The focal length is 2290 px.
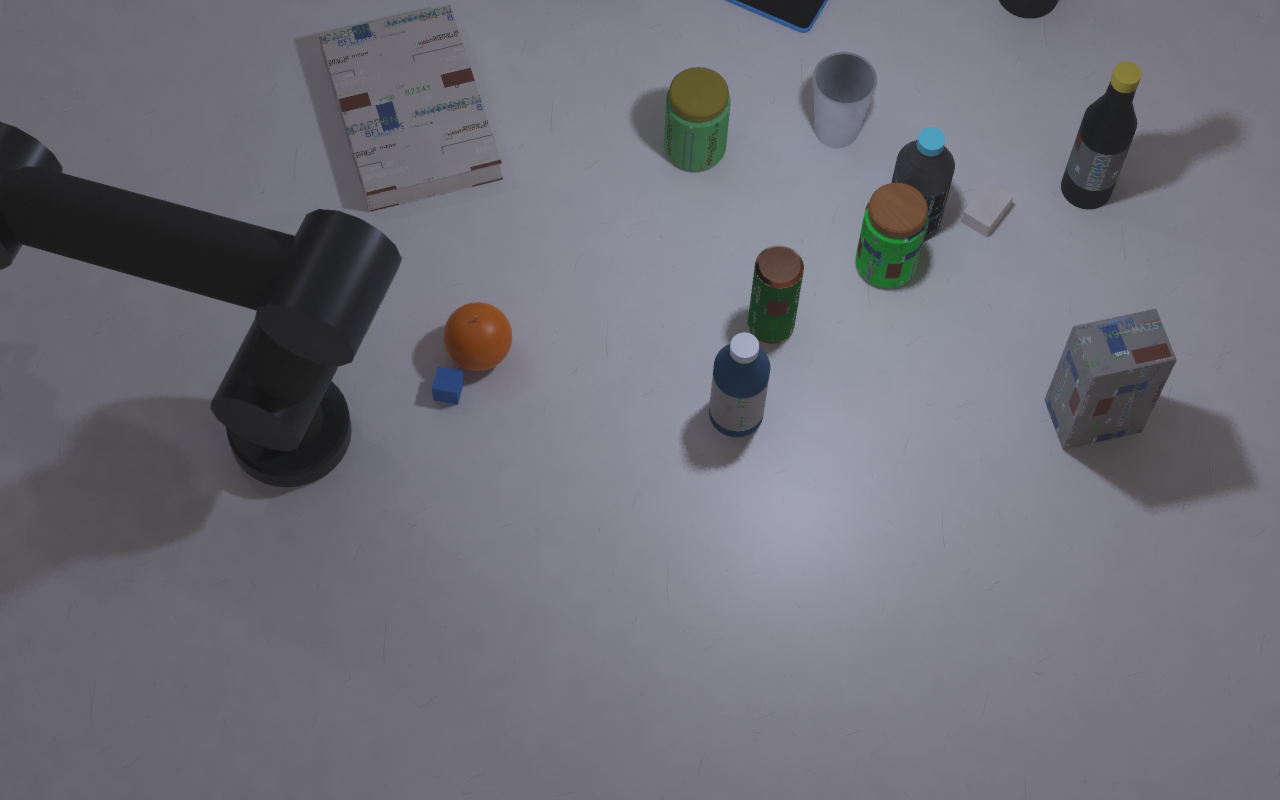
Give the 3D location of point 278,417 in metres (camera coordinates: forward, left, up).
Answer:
(2.336, 0.369, -0.018)

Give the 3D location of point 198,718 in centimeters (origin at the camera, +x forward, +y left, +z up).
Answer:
(236.0, 45.5, -32.8)

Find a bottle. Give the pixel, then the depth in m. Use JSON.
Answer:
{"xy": [739, 386], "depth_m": 2.419}

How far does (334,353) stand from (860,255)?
70.1 cm

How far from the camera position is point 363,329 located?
213.9 centimetres

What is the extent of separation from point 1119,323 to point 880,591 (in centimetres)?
37.8

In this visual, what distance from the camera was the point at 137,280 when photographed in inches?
102.14

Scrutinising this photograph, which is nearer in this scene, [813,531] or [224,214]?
[813,531]

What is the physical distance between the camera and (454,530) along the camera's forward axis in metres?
2.462

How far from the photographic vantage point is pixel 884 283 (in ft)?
8.514

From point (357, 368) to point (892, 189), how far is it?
0.625 meters

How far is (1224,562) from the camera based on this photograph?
2.463 metres

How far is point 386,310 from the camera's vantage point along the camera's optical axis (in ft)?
8.476

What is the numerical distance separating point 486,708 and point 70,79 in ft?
3.071

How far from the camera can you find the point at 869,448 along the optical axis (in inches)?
99.09

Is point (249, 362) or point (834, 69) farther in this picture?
point (834, 69)

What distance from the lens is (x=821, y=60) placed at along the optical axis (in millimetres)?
2624
